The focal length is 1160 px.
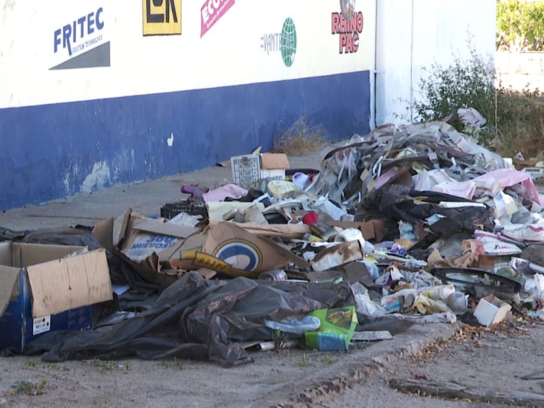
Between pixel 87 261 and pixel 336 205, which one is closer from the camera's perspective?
pixel 87 261

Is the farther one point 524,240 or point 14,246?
point 524,240

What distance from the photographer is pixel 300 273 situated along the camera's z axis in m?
7.35

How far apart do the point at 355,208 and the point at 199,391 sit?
4.33 metres

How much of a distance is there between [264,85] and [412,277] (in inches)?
308

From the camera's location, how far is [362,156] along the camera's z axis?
10457 millimetres

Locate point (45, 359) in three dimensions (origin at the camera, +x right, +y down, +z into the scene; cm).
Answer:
(-114, 79, 583)

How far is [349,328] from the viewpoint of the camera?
627cm

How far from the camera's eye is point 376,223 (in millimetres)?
8832

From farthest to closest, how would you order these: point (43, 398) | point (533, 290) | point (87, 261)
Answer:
point (533, 290)
point (87, 261)
point (43, 398)

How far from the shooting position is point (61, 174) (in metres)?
11.3

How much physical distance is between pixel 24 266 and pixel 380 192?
3300 millimetres

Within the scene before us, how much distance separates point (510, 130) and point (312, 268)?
23.3 ft

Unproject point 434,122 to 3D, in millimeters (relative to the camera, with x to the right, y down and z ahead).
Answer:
(1778, -886, 12751)

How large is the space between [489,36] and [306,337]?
17.4 m

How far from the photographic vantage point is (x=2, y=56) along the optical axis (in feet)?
34.0

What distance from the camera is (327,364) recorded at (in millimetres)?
5848

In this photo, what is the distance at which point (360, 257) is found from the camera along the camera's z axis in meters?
7.65

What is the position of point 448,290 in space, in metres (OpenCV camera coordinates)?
(1.09, 0.54, 7.20)

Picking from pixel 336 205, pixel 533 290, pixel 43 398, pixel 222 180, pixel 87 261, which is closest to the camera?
pixel 43 398

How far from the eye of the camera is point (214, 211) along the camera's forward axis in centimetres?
880

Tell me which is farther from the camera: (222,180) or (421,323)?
(222,180)

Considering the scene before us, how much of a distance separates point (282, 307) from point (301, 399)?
108 centimetres
